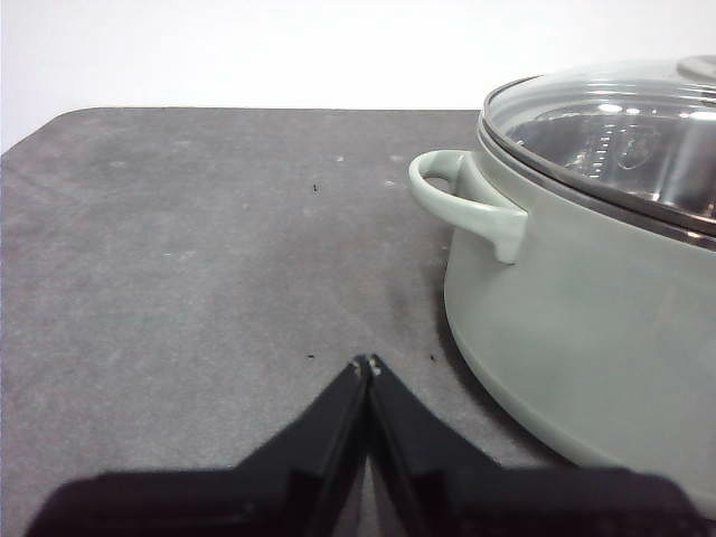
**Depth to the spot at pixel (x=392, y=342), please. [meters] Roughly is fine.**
0.32

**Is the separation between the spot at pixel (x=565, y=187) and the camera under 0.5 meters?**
Yes.

